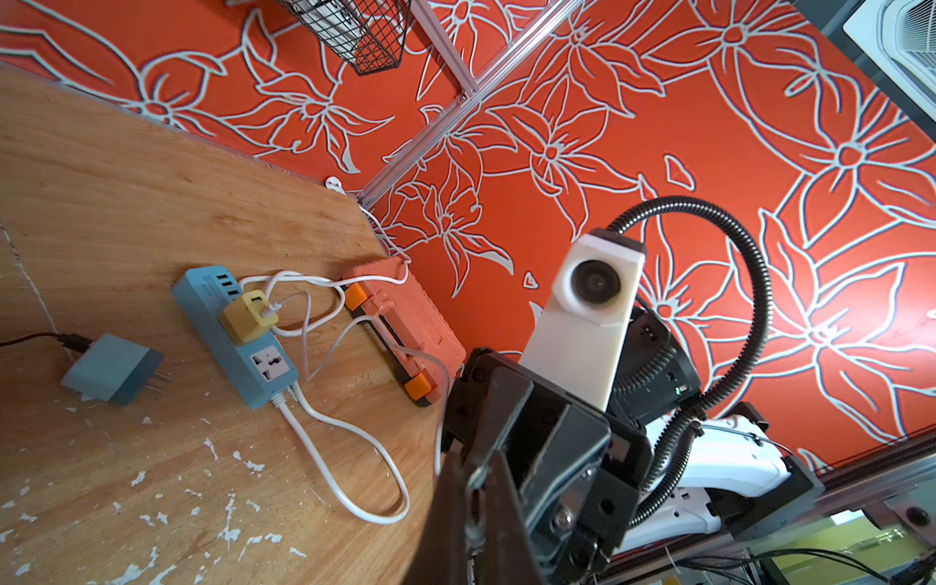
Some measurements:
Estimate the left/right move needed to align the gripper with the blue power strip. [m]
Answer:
0.297m to the left
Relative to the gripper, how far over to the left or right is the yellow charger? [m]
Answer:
0.244m to the left
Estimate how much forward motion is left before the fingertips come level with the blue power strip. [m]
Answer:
0.260m
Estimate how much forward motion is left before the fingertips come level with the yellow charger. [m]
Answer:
0.229m
